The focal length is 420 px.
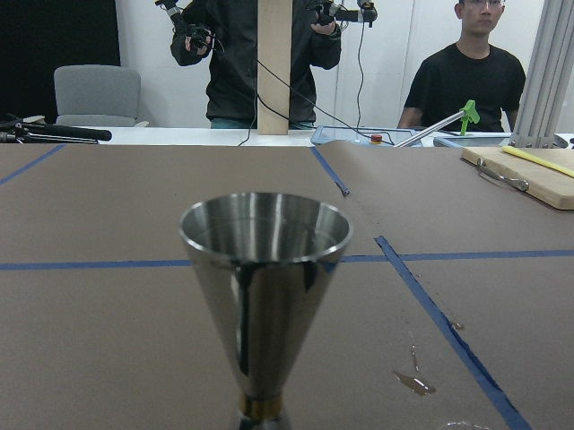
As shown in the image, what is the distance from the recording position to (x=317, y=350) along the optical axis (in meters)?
0.24

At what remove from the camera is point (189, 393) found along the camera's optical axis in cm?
21.0

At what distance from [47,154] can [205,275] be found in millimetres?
613

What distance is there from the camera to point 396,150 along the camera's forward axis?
2.335 ft

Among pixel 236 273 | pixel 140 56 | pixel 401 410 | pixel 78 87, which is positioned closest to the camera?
pixel 236 273

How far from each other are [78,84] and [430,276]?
224.8 cm

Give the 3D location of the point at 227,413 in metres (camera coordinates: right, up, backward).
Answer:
(-0.029, -0.094, -0.199)

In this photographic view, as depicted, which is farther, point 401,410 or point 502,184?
point 502,184

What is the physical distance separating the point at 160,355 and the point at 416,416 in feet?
0.46

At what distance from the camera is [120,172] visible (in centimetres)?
54.3

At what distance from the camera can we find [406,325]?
267mm

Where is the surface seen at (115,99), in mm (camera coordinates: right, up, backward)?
(-879, 601, -2127)

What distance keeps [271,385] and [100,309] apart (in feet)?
0.61

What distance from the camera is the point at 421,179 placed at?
0.56 m

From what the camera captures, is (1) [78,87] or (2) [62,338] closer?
(2) [62,338]

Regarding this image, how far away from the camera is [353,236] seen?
38.7cm

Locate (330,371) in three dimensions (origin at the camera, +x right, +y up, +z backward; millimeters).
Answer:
(23, -84, -228)

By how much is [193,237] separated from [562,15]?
0.77m

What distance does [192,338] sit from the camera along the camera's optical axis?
24.9 centimetres

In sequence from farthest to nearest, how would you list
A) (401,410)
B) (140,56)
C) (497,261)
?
(140,56) → (497,261) → (401,410)

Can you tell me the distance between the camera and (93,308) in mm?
273

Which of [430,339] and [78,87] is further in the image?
[78,87]

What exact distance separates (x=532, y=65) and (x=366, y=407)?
0.70 meters
